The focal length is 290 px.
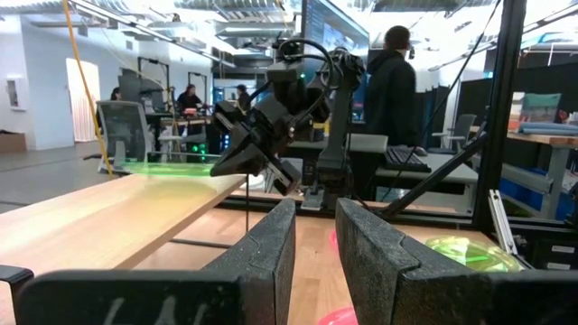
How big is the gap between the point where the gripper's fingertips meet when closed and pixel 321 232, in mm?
571

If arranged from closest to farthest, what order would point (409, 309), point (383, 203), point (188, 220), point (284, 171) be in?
1. point (409, 309)
2. point (188, 220)
3. point (284, 171)
4. point (383, 203)

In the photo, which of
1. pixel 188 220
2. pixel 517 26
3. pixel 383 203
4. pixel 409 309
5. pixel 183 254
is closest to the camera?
pixel 409 309

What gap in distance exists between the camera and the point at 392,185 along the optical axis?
3.302 ft

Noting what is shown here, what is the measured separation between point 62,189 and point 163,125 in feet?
4.530

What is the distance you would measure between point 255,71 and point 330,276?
4873 mm

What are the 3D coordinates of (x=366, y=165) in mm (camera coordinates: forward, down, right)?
(1055, 1, 270)

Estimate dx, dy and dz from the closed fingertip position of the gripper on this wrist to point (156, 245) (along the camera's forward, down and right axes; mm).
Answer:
(157, 54, -133)

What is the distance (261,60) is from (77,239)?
512.8cm

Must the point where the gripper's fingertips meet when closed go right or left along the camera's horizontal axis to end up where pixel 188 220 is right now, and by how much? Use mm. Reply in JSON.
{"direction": "left", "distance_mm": 126}

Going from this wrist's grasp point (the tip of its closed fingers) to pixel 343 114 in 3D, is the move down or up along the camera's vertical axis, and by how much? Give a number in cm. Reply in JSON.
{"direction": "up", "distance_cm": 14.6}

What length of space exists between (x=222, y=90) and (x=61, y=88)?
2.923 meters

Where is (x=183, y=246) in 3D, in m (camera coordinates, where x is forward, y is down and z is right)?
(0.571, 0.158, -0.211)

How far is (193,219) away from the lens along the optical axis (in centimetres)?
34.0

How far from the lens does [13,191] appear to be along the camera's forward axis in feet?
10.116

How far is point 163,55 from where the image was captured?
497.0 cm

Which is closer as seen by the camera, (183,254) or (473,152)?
(183,254)

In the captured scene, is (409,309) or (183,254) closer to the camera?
(409,309)

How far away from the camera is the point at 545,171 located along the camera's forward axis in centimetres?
219.9

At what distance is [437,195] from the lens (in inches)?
37.83

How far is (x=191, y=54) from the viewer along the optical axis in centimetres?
502.2

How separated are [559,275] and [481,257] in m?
0.638

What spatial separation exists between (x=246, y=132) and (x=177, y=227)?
0.193 m

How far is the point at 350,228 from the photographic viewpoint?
0.086m

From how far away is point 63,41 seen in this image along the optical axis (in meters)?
5.129

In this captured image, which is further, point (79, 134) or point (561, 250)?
point (79, 134)

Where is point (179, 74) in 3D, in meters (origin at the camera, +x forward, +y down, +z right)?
(5.064, -1.582, -1.950)
